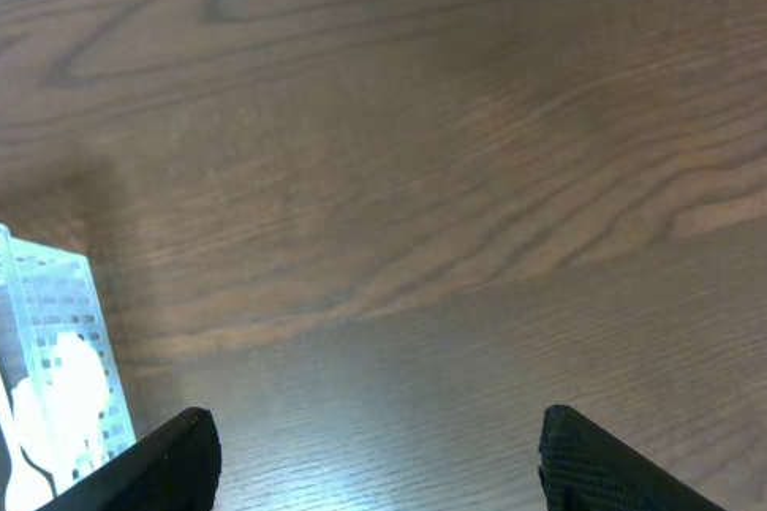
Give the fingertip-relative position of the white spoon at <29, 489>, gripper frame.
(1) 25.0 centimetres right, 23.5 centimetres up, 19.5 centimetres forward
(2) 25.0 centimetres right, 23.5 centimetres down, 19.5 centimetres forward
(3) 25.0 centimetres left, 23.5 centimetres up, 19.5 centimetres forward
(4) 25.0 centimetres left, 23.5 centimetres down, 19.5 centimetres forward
(4) 25.0 centimetres left, 23.5 centimetres down, 19.5 centimetres forward

